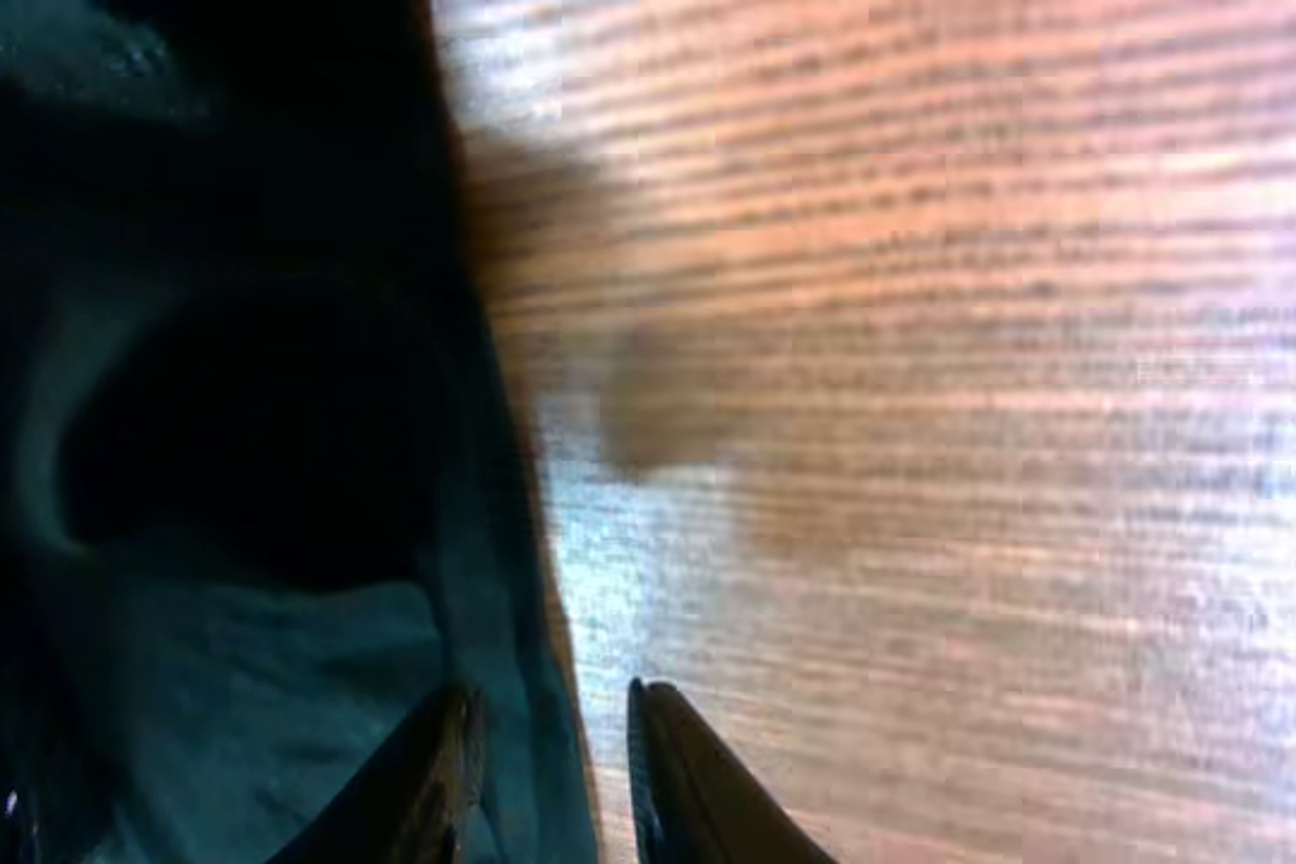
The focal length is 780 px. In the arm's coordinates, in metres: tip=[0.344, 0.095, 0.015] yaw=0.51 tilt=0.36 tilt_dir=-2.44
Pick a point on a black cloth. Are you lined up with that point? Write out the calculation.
Black cloth: pixel (224, 481)
Spot straight below the gripper: (615, 582)
Error right in the image ≈ -0.071 m
Error up in the image ≈ 0.003 m
Image right, in the arm's axes = (cos(yaw), sin(yaw)) = (cos(0.51), sin(0.51)) = (0.873, 0.488)
Image up, in the arm's axes = (-sin(yaw), cos(yaw)) = (-0.488, 0.873)
Move = error right · image right + error up · image up = -0.071 · (0.873, 0.488) + 0.003 · (-0.488, 0.873) = (-0.063, -0.032) m
Target = tip + move = (0.344, 0.095) + (-0.063, -0.032) = (0.281, 0.063) m
Distance to move = √((-0.063)² + (-0.032)²) = 0.071 m
Lined up (within 0.02 m)? 0.071 ≥ 0.02, so no
